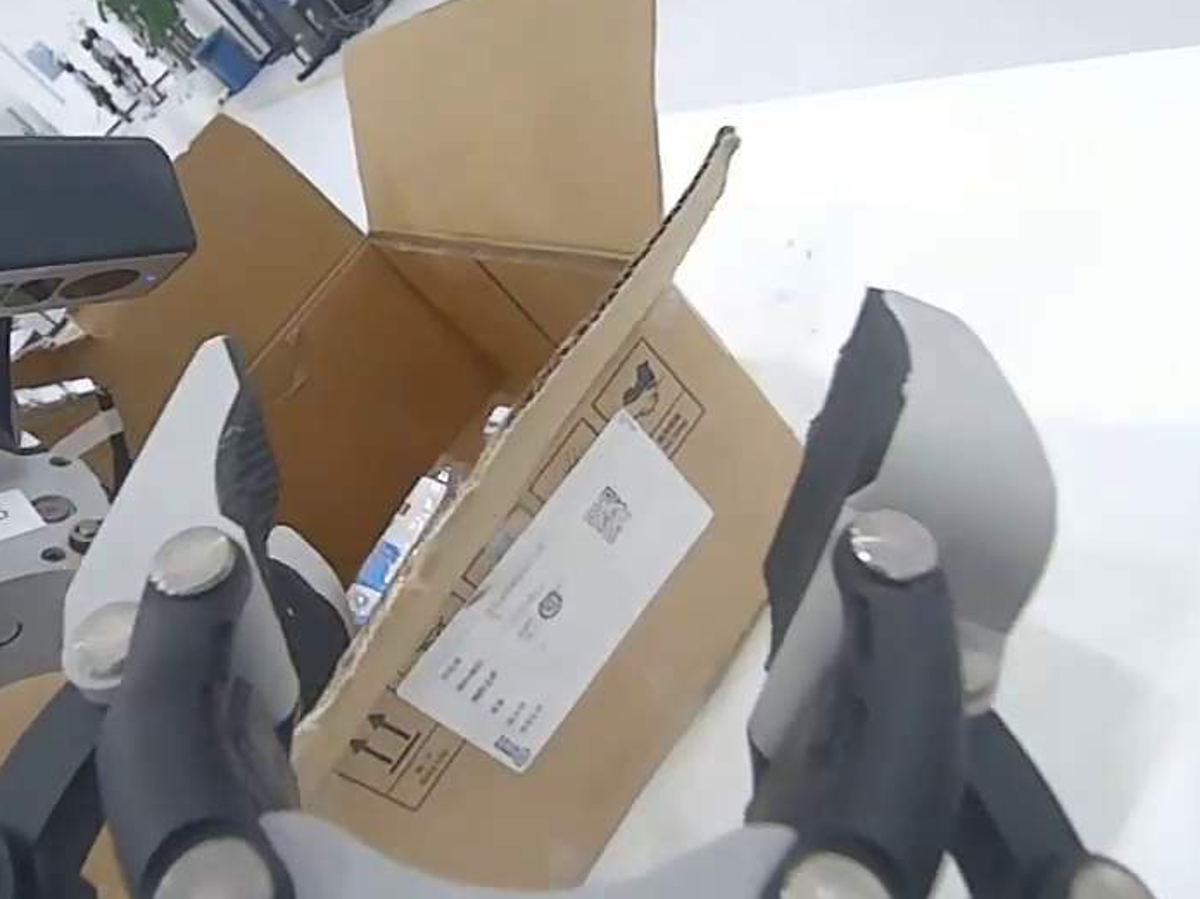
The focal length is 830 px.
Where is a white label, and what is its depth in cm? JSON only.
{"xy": [563, 590], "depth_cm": 31.3}
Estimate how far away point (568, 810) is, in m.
0.340
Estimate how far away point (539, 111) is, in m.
0.357
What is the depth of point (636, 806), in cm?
36.0
